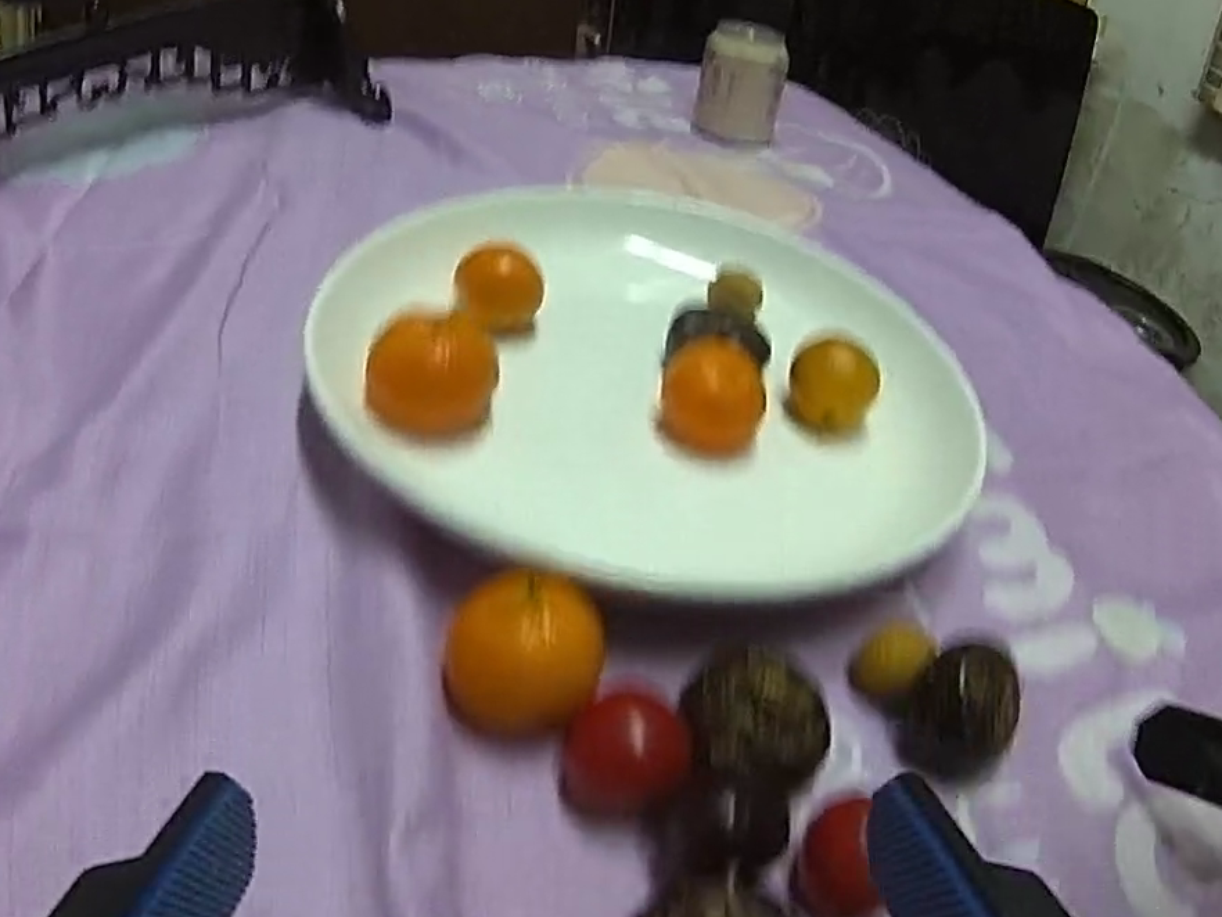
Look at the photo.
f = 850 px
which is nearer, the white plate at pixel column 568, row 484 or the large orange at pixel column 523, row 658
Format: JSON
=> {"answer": "large orange"}
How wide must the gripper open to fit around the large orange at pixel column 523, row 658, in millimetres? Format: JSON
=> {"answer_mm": 40}
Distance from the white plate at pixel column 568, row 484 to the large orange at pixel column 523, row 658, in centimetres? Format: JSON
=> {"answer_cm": 9.3}
